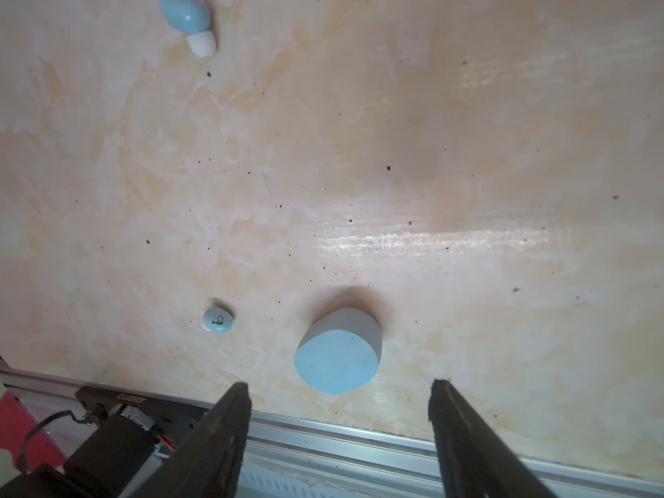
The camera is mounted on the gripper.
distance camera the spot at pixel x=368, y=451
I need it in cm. 23.9
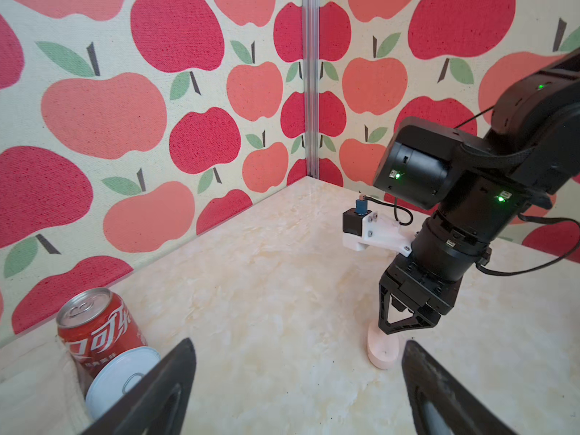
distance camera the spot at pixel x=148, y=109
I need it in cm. 49.0
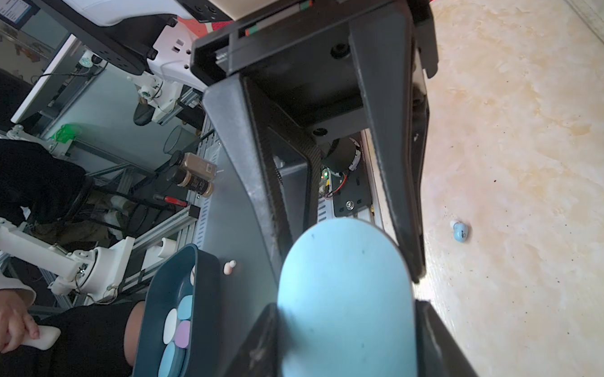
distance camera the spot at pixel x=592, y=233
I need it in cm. 27.3
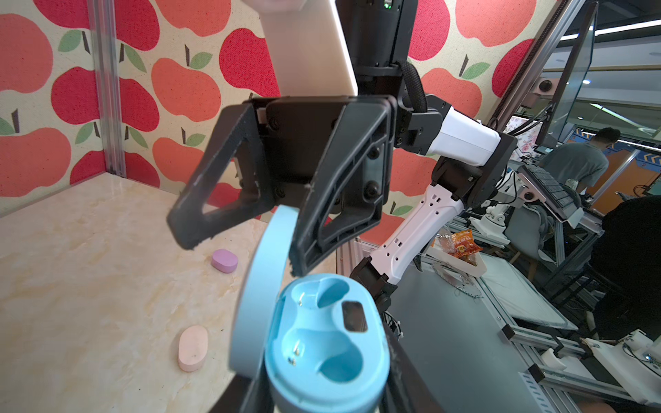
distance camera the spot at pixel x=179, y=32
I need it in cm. 58.0
